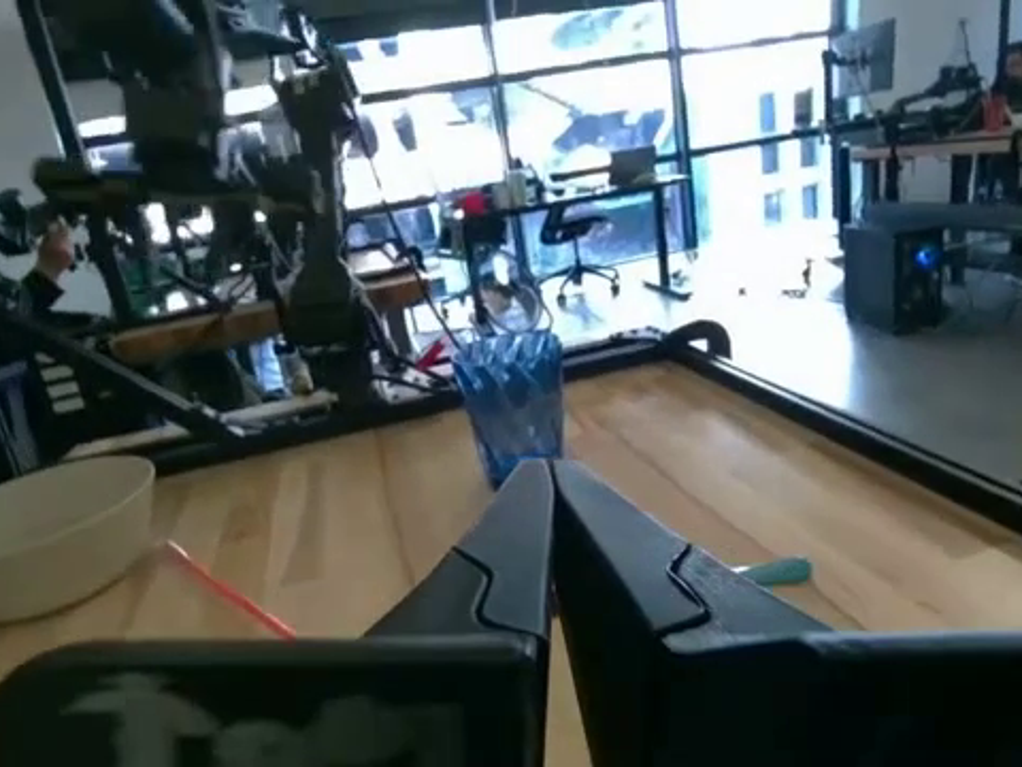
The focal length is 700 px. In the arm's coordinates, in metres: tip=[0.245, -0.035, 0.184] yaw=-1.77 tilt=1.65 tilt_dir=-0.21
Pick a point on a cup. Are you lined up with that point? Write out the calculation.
Cup: at (507, 365)
Spot straight below the gripper: below the picture
Gap right in the picture: about -0.020 m
Gap up in the picture: about 0.413 m
Picture right, in the arm's axes = (cos(yaw), sin(yaw)) = (cos(-1.77), sin(-1.77)) = (-0.198, -0.980)
Picture up, in the arm's axes = (-sin(yaw), cos(yaw)) = (0.980, -0.198)
Move = gap right * picture right + gap up * picture up = -0.020 * (-0.198, -0.980) + 0.413 * (0.980, -0.198) = (0.409, -0.062) m
Goal = tip + move = (0.245, -0.035) + (0.409, -0.062) = (0.654, -0.097) m
Distance to move = sqrt(0.409^2 + (-0.062)^2) = 0.414 m
Lined up (within 0.02 m)? 0.414 >= 0.02, so no
